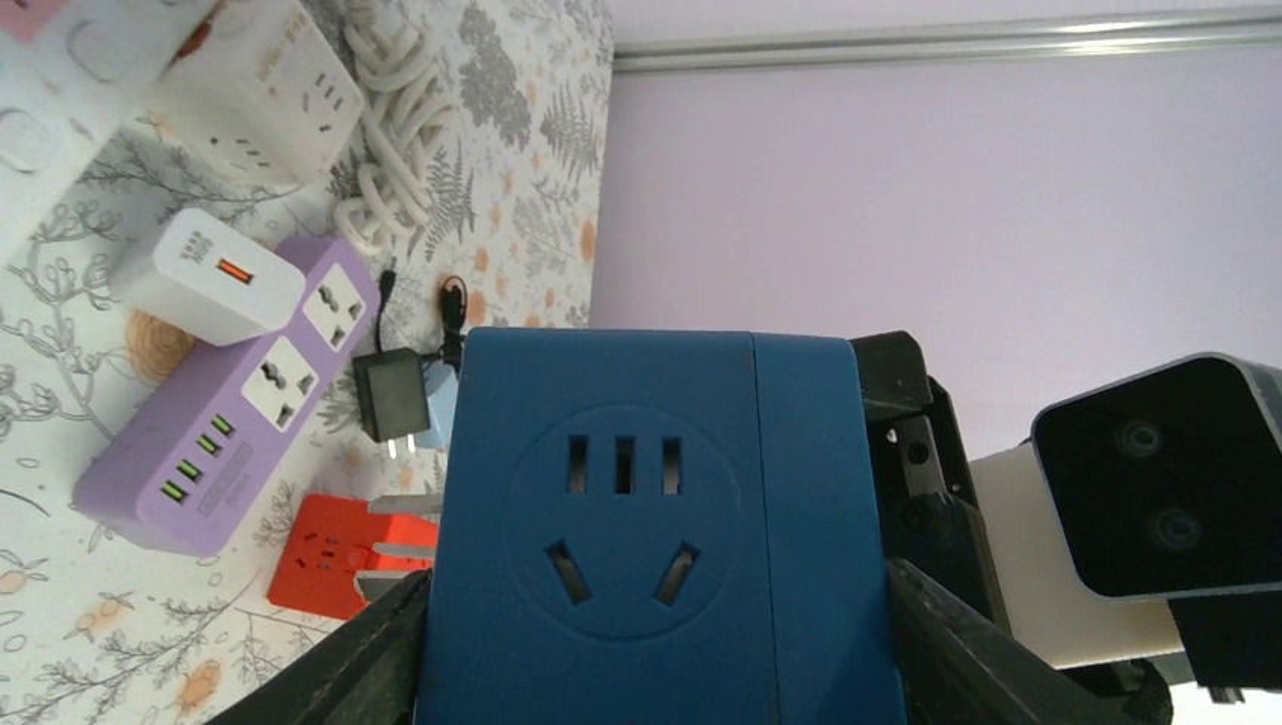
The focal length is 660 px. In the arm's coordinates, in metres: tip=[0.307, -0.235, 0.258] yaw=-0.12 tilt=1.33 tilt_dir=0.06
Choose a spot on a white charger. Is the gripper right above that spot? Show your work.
White charger: pixel (198, 275)
Where the gripper would land: left of the image
Error right in the image ~ 0.105 m
Error up in the image ~ 0.030 m
Image right, in the arm's axes = (cos(yaw), sin(yaw)) = (cos(-0.12), sin(-0.12)) = (0.993, -0.120)
Image up, in the arm's axes = (-sin(yaw), cos(yaw)) = (0.120, 0.993)
Move = error right * image right + error up * image up = 0.105 * (0.993, -0.120) + 0.030 * (0.120, 0.993) = (0.108, 0.017) m
Goal = tip + move = (0.307, -0.235) + (0.108, 0.017) = (0.415, -0.218) m
Distance to move = sqrt(0.108**2 + 0.017**2) = 0.109 m
Lined up (within 0.02 m)? 0.109 >= 0.02, so no
